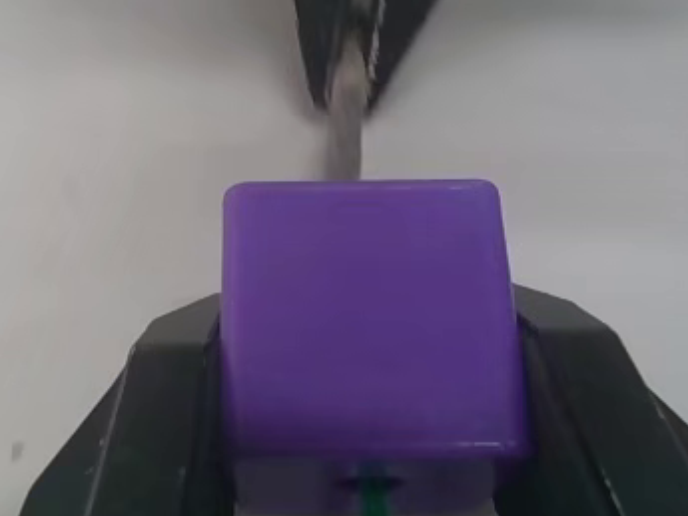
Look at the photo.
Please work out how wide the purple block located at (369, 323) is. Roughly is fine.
Somewhere near 0.03 m.

